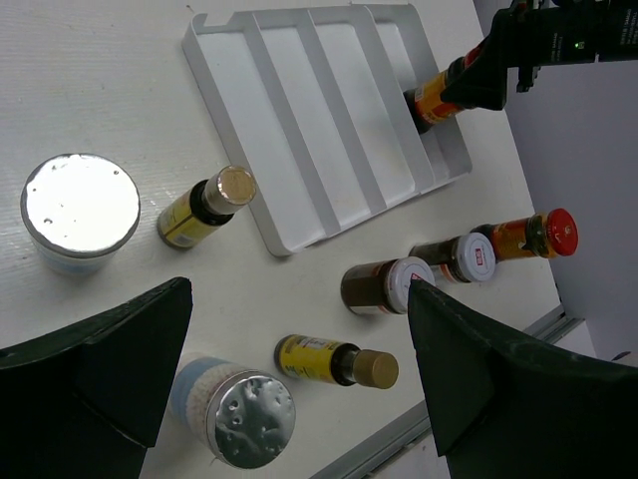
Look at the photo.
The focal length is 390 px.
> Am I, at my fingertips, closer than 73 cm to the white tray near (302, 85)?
yes
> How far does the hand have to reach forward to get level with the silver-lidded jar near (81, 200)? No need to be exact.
3 in
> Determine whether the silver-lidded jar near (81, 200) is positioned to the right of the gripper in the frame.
no
